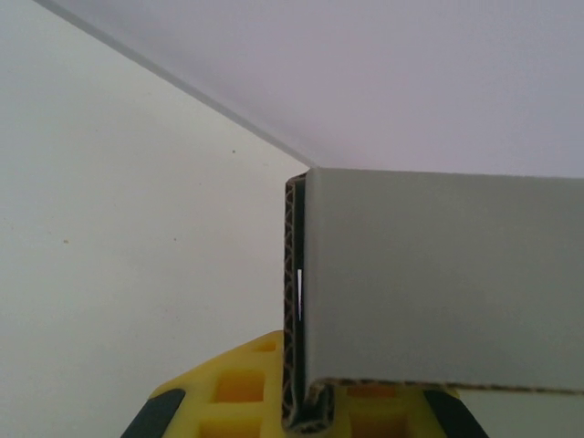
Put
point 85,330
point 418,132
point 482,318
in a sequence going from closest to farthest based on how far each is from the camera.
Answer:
point 482,318 < point 85,330 < point 418,132

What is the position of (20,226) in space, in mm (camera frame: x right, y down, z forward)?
(-190, 5, 251)

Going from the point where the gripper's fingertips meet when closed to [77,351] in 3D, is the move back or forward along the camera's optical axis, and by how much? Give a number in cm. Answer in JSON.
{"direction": "forward", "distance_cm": 14.2}

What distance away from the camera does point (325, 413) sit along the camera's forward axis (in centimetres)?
5.5

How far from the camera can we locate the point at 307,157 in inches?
21.39

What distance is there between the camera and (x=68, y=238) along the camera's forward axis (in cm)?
26.8

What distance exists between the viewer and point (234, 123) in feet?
1.54

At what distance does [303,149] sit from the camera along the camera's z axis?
53.7 centimetres

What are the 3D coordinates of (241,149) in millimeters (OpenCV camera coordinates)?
(-60, -88, 450)

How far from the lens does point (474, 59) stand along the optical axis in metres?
0.40

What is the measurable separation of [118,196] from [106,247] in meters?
0.05

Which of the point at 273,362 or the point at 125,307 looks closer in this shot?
the point at 273,362

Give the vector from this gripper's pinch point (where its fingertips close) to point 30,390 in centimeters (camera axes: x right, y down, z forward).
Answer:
(-15.6, 6.7, 11.8)

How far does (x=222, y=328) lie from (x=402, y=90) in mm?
356

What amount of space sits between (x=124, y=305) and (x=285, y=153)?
12.19 inches

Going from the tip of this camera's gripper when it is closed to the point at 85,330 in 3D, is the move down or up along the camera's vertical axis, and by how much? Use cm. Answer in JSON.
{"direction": "down", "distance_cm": 4.2}

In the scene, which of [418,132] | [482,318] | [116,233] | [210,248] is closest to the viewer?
[482,318]

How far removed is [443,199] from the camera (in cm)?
6.3

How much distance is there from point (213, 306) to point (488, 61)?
0.40 metres

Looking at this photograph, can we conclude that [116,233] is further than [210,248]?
No

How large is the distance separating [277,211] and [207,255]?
12.3 cm

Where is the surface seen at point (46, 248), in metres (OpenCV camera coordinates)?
(-0.174, 0.021, 0.254)

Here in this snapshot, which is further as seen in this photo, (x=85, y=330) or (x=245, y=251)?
(x=245, y=251)

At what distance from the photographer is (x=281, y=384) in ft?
0.22

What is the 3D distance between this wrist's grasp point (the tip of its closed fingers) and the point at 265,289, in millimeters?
273

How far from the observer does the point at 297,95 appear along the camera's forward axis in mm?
473

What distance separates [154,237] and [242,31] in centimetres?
26.3
